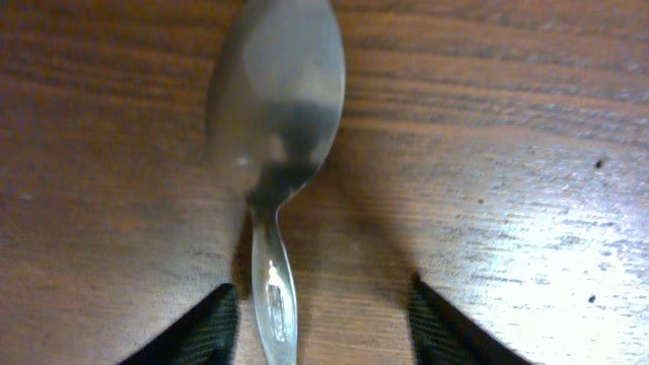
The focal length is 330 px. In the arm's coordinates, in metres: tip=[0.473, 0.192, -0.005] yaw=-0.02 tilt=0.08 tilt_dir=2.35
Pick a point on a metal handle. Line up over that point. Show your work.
Metal handle: at (274, 287)
Going straight down, the gripper lands at: (323, 295)
Gap right in the image ~ -0.012 m
Gap up in the image ~ 0.009 m
Image right, in the arm's axes = (cos(yaw), sin(yaw)) = (cos(-0.02), sin(-0.02)) = (1.000, -0.020)
Image up, in the arm's axes = (-sin(yaw), cos(yaw)) = (0.020, 1.000)
Move = gap right * image right + gap up * image up = -0.012 * (1.000, -0.020) + 0.009 * (0.020, 1.000) = (-0.012, 0.009) m
Target = tip + move = (0.473, 0.192) + (-0.012, 0.009) = (0.461, 0.201) m
Length of the move = sqrt((-0.012)**2 + 0.009**2) = 0.015 m
Lined up to begin with (within 0.02 m)? 0.015 < 0.02, so yes
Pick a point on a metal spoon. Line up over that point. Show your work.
Metal spoon: at (276, 92)
Going straight down, the gripper lands at: (323, 295)
Gap right in the image ~ -0.010 m
Gap up in the image ~ 0.059 m
Image right, in the arm's axes = (cos(yaw), sin(yaw)) = (cos(-0.02), sin(-0.02)) = (1.000, -0.020)
Image up, in the arm's axes = (-sin(yaw), cos(yaw)) = (0.020, 1.000)
Move = gap right * image right + gap up * image up = -0.010 * (1.000, -0.020) + 0.059 * (0.020, 1.000) = (-0.009, 0.059) m
Target = tip + move = (0.473, 0.192) + (-0.009, 0.059) = (0.464, 0.251) m
Length of the move = sqrt((-0.009)**2 + 0.059**2) = 0.060 m
Lined up to begin with (within 0.02 m)? 0.060 >= 0.02, so no
